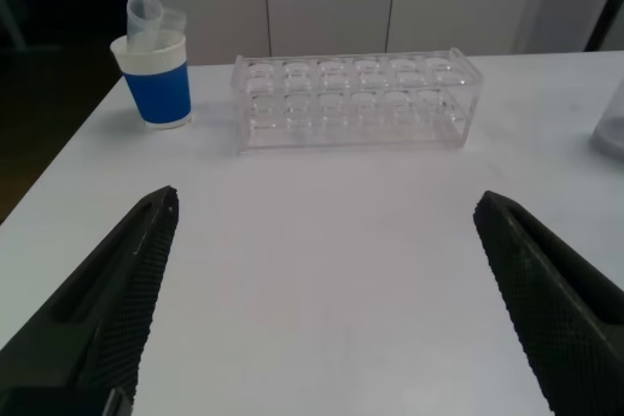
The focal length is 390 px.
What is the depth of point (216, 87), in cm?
53.4
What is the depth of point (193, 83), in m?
0.549
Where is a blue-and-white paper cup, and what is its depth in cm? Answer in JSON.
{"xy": [153, 70], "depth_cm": 40.2}
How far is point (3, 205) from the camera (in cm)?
160.4
